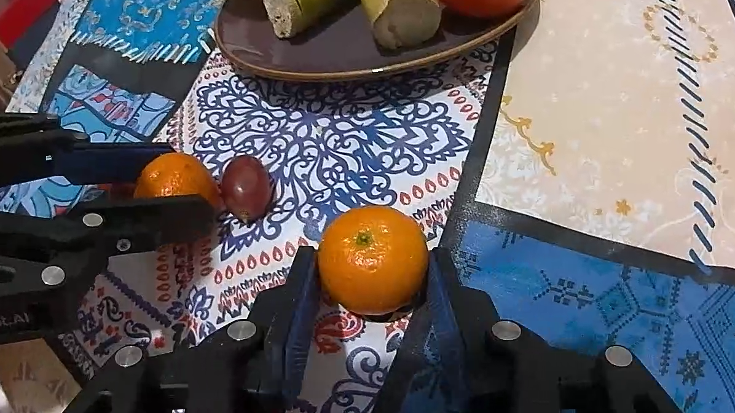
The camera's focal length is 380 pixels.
A gripper closing on the orange at column 372, row 252 needs an opening of about 33 millimetres.
Between the orange at column 372, row 252 and the brown plate, the one lying at greater depth is the brown plate.
